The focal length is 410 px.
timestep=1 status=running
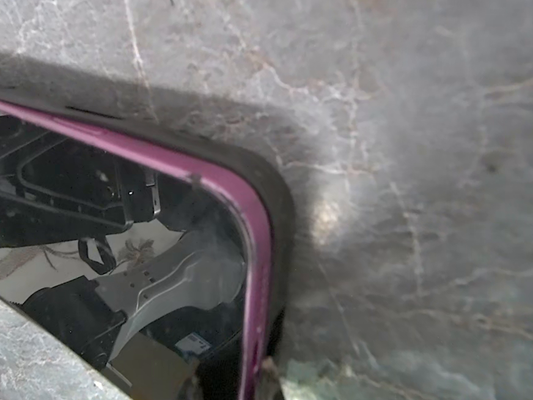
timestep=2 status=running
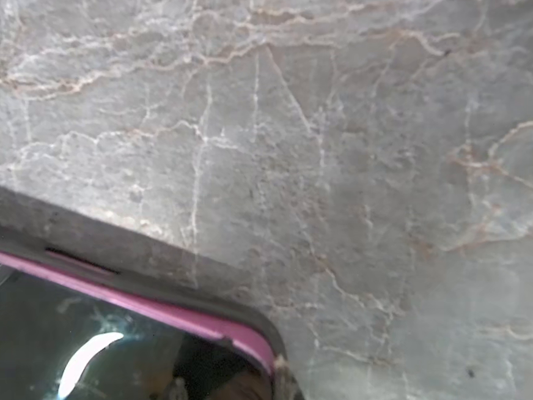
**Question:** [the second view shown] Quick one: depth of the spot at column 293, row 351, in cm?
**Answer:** The spot at column 293, row 351 sits about 10.8 cm away.

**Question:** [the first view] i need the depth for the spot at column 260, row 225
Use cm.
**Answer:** 8.2 cm.

